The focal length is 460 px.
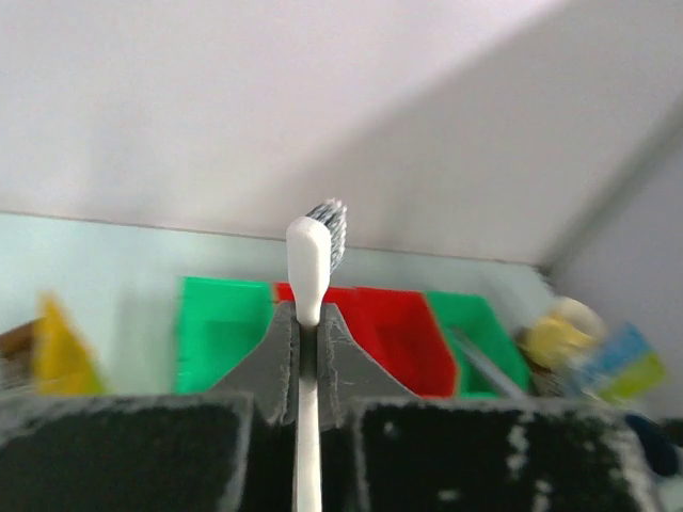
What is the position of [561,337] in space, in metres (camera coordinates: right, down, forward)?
(0.334, 0.124, 0.712)

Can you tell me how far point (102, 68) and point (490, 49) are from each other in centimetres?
52.7

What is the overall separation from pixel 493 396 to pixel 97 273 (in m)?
0.59

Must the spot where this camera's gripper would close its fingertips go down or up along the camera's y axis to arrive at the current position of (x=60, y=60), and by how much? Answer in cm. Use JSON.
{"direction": "up", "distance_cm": 25.7}

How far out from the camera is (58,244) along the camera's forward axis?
2.097ft

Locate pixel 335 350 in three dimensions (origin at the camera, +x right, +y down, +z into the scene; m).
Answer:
(-0.001, 0.020, 0.100)

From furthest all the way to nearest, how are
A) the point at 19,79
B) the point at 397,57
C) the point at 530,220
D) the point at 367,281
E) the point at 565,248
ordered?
the point at 565,248, the point at 530,220, the point at 367,281, the point at 397,57, the point at 19,79

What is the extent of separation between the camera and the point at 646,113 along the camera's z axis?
0.83m

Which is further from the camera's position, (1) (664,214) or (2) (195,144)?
(1) (664,214)

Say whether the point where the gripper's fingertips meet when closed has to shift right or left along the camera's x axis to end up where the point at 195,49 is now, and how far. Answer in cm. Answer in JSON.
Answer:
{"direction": "left", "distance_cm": 17.5}

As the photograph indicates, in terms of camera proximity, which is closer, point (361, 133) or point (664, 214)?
point (361, 133)

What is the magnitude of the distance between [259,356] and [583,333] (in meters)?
0.71

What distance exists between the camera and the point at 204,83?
0.60 m

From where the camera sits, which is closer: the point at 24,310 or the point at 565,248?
the point at 24,310

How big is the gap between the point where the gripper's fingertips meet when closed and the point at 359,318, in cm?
49.0

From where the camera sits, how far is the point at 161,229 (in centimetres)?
73.4

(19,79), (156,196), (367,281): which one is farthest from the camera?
(367,281)

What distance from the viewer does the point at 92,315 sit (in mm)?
580

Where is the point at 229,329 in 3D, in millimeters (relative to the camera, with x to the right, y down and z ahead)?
(-157, 103, 638)

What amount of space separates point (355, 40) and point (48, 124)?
1.385 feet

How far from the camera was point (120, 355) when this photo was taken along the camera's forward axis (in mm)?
554

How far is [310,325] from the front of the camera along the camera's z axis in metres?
0.12

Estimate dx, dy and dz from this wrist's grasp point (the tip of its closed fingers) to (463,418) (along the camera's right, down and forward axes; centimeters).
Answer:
(1.8, -0.7, -11.5)

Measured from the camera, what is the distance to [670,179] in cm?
86.8

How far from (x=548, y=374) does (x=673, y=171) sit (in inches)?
18.09

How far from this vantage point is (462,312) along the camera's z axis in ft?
2.52

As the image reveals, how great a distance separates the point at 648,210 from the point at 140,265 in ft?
3.02
